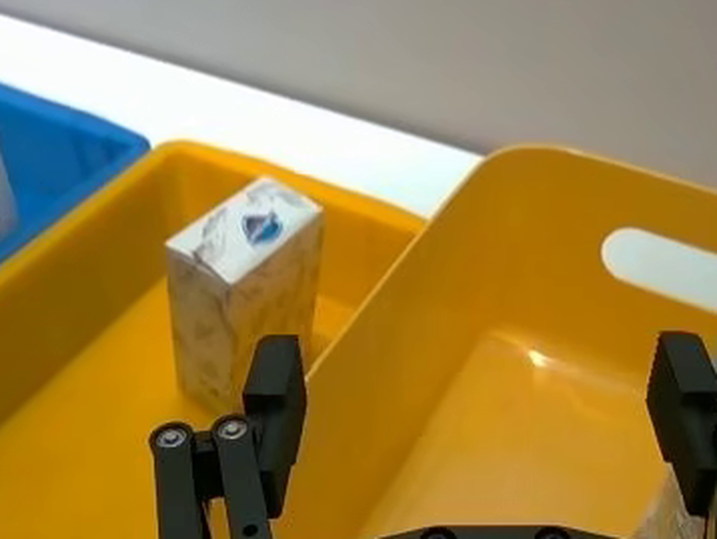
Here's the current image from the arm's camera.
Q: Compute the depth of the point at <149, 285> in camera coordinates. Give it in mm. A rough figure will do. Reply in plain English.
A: The point at <149, 285> sits 442 mm from the camera.
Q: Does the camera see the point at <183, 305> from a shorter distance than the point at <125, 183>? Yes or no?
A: yes
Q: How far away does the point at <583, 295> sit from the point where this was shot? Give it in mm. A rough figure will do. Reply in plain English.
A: Seen from the camera, the point at <583, 295> lies at a depth of 386 mm.
